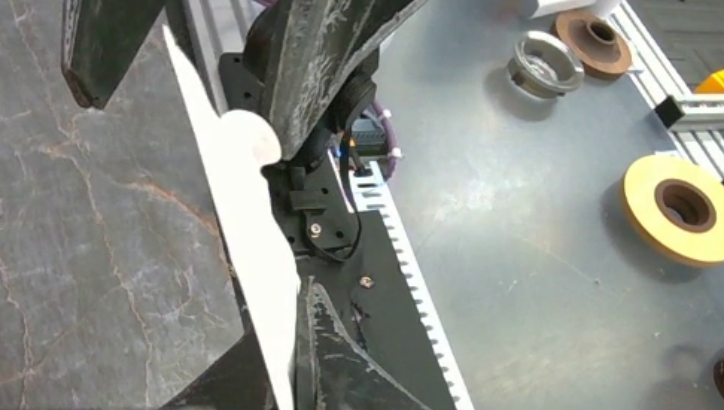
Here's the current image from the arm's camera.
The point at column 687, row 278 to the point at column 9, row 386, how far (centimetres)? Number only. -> 57.1
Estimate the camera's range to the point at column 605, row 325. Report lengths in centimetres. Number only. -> 55.1
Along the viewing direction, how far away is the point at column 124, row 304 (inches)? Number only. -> 16.1
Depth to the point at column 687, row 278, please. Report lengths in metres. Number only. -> 0.619
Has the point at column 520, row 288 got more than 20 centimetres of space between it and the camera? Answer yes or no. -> yes
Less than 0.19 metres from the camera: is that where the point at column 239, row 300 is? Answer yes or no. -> no
